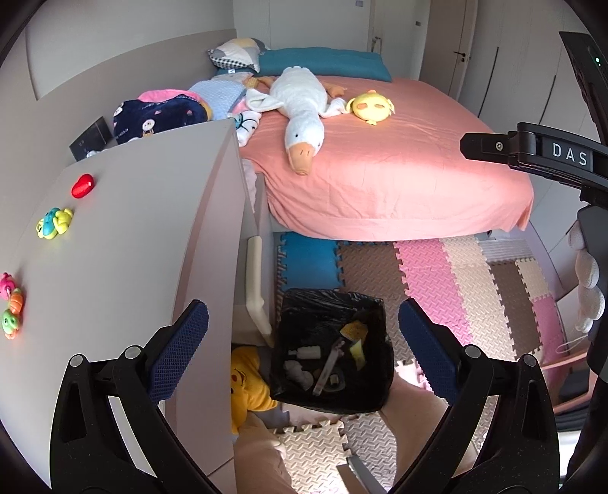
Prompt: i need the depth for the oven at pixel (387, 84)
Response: I can't answer that: there isn't an oven in the photo.

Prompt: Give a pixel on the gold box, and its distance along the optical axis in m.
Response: There isn't a gold box in this view.

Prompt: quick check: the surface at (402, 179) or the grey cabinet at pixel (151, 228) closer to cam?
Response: The grey cabinet at pixel (151, 228), it seems.

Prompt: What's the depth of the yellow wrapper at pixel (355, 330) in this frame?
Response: The camera is 0.816 m from the yellow wrapper at pixel (355, 330).

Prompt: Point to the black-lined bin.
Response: (331, 350)

